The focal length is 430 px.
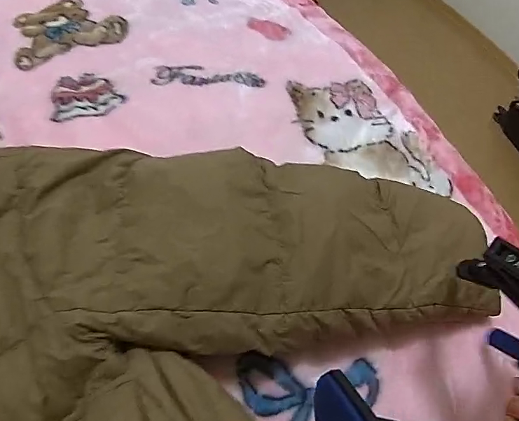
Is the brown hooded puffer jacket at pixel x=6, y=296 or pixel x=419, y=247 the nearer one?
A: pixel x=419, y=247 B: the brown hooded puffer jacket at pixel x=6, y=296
B

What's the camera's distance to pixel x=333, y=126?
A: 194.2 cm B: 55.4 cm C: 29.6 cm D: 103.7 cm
B

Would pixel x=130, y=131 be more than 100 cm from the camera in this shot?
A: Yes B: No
B

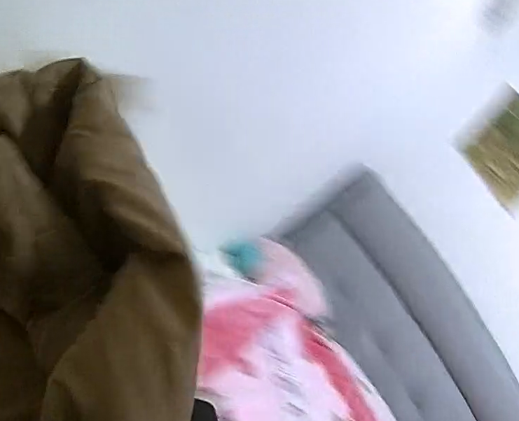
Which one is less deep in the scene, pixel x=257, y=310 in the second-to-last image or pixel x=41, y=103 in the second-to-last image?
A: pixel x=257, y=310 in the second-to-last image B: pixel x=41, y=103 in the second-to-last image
A

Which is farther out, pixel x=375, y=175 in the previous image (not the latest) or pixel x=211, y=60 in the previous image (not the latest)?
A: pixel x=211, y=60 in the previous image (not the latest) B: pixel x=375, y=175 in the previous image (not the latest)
A

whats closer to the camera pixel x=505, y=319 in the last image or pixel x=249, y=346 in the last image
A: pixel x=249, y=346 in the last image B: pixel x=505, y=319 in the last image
A

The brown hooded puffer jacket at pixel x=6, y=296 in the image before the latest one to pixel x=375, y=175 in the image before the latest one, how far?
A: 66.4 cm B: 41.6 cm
B

